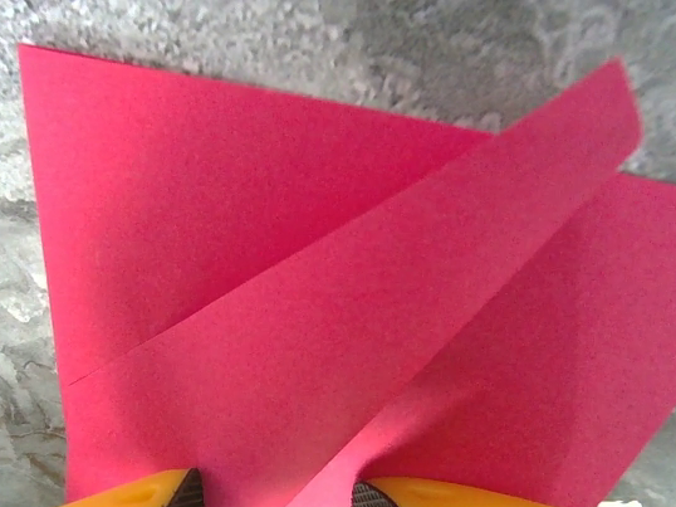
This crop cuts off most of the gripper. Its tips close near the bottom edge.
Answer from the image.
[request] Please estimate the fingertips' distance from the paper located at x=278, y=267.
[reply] 47 millimetres
